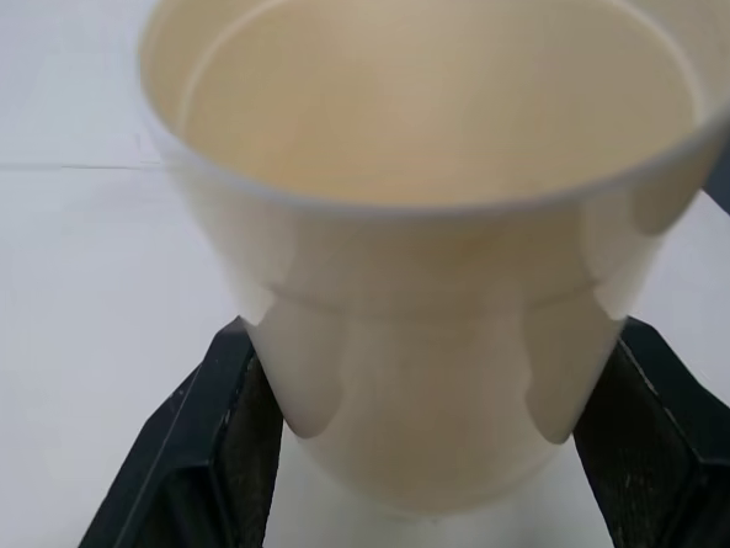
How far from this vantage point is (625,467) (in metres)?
0.07

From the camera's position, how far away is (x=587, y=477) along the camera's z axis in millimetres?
73

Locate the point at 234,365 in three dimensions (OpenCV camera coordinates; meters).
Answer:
(-0.017, 0.012, 0.065)

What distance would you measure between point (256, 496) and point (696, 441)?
0.185 ft

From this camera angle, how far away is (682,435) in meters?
0.06

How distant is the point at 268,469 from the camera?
69 millimetres

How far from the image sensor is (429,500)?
0.242 ft

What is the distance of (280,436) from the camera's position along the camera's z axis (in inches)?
2.94

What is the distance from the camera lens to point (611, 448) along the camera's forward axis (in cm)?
6.8

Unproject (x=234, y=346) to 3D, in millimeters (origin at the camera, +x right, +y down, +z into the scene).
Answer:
(-17, 9, 64)

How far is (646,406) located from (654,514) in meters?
0.01

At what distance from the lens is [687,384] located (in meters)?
0.06

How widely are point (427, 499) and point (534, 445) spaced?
1.8cm

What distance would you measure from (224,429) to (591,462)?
0.175 ft

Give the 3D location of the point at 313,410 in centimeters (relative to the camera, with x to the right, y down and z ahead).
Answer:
(-0.7, 1.8, 6.3)

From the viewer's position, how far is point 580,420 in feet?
0.24
